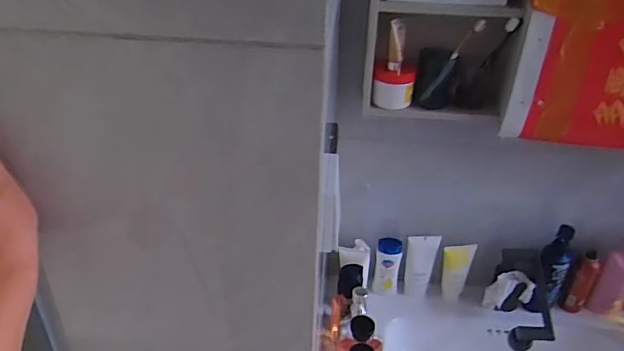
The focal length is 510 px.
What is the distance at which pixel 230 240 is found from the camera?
0.438 m

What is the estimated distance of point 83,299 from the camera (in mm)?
515

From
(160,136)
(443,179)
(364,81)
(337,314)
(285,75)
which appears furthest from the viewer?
(443,179)

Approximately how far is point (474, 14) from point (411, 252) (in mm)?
606

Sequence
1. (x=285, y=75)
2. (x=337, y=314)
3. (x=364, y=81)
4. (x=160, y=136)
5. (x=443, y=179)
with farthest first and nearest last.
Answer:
(x=443, y=179)
(x=337, y=314)
(x=364, y=81)
(x=160, y=136)
(x=285, y=75)

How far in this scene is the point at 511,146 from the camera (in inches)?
43.97

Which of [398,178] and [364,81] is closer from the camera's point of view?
[364,81]

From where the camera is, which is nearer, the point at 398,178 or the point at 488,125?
the point at 488,125

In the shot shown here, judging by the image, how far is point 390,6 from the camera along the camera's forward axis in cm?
89.6

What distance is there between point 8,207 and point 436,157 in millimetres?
992

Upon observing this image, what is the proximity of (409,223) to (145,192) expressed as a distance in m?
1.010

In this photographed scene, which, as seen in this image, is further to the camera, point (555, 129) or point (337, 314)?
point (337, 314)

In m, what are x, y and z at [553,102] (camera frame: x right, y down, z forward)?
(0.433, -0.131, 0.923)

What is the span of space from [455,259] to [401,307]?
18.4 centimetres

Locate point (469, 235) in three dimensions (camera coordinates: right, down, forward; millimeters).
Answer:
(397, 152, 1293)

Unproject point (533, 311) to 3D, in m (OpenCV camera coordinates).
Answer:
(0.529, 0.326, 1.228)

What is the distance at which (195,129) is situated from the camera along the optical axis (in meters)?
0.387

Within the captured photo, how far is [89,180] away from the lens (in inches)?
16.69

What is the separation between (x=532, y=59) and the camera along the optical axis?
87.9 cm

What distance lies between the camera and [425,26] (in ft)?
3.042

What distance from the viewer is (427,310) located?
1332 mm

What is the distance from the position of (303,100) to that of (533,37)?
649mm

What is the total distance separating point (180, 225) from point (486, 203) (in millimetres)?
973
